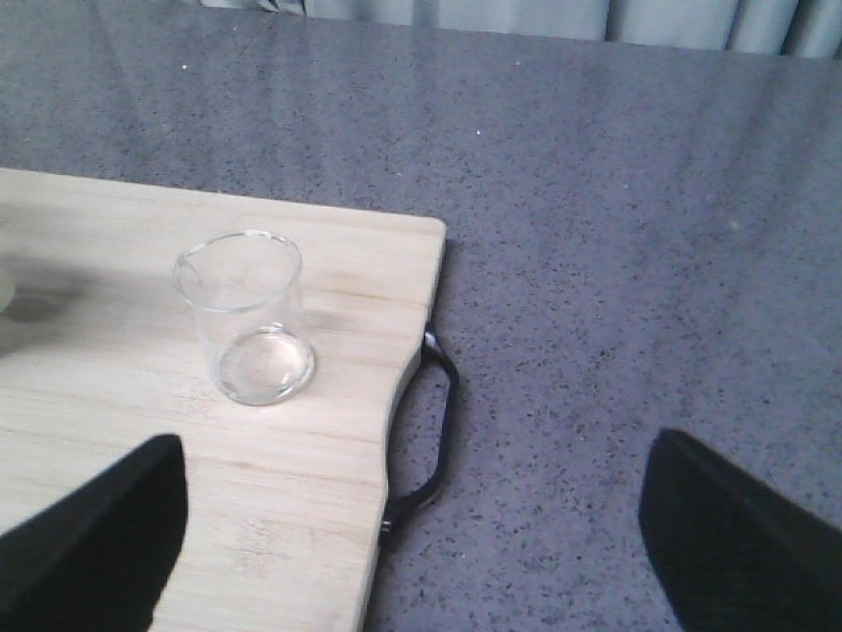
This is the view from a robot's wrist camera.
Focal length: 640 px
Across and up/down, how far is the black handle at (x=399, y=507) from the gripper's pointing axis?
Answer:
0.4 inches to the left, 3.7 inches down
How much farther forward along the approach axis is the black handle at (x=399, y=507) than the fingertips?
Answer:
4.3 inches
